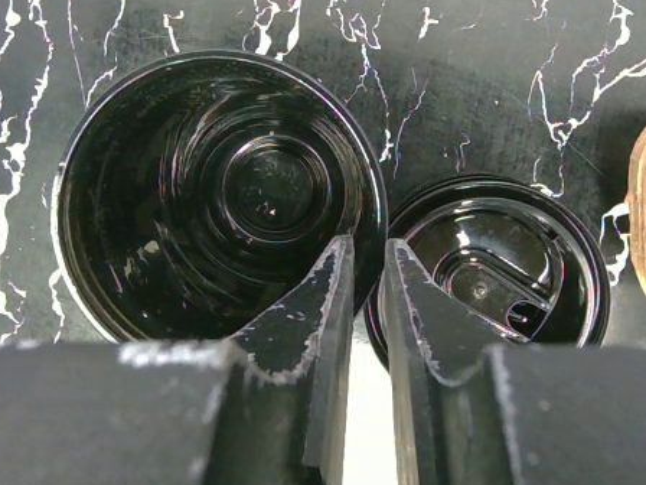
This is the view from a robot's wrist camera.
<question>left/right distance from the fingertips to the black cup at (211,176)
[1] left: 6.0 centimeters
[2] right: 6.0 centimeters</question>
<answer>[1]</answer>
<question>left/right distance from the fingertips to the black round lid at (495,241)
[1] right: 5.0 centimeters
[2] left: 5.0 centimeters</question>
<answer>[1]</answer>
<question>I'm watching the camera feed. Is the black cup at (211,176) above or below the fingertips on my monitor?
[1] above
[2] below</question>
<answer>[1]</answer>
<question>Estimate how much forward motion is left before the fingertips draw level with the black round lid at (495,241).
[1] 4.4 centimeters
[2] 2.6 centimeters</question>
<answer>[1]</answer>
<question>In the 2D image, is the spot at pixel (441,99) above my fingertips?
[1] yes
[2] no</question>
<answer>[1]</answer>
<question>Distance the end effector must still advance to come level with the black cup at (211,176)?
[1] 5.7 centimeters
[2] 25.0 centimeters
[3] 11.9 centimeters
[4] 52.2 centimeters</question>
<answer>[1]</answer>
